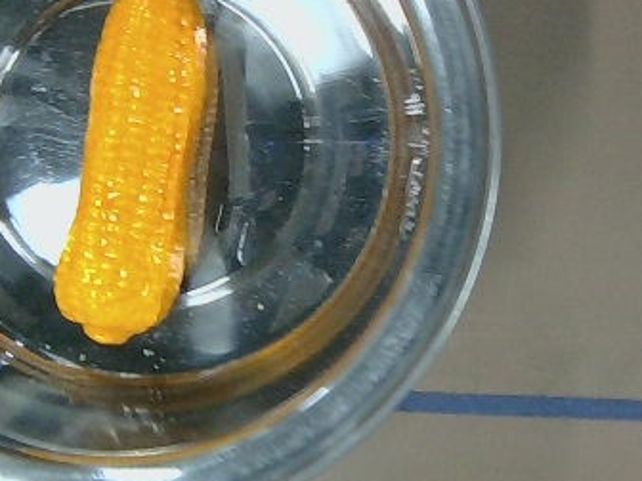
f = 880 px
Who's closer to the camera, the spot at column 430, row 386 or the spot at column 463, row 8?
the spot at column 463, row 8
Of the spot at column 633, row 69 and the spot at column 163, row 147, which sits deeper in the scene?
the spot at column 633, row 69
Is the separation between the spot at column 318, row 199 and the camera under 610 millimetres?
yes
